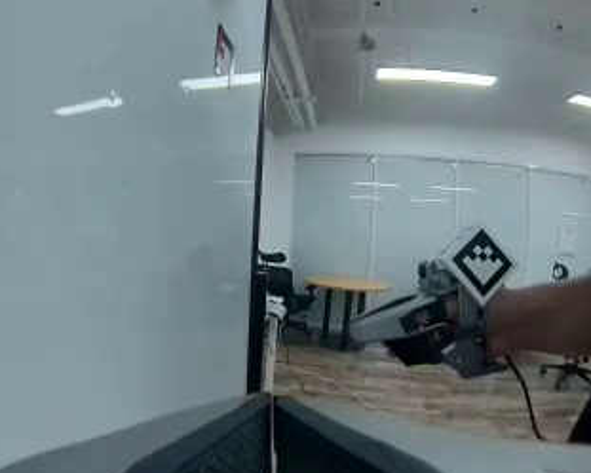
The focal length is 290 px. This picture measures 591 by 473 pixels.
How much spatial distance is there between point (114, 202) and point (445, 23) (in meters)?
4.08

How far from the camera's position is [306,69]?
10.177ft

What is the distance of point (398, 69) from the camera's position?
2.68 metres

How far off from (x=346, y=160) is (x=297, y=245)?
1.29 metres

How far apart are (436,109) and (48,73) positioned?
4.39 meters

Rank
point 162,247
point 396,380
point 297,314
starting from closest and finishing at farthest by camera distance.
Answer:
point 162,247 → point 396,380 → point 297,314

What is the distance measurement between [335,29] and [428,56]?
1214 mm

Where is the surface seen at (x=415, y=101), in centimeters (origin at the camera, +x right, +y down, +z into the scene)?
(163.6, -182.7, 363.3)

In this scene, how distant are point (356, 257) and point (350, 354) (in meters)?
1.25

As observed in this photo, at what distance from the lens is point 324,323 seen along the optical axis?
341.4cm

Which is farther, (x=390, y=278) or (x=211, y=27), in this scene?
(x=390, y=278)

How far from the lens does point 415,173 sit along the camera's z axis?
143.26 inches

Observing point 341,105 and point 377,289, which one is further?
point 341,105

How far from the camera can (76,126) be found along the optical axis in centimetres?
11.0

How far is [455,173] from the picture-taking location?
141.35 inches

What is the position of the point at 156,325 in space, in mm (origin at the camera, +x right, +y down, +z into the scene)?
(-98, 64, 183)

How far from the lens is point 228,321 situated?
1.076ft

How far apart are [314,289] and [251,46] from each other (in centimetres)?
333.2

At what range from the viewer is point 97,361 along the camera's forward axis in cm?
12.6

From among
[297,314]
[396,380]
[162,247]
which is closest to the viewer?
[162,247]

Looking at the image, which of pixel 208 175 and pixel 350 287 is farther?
pixel 350 287

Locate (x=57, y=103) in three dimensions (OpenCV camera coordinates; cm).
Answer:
(-10.4, -6.2, 9.7)

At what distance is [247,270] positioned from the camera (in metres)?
0.39
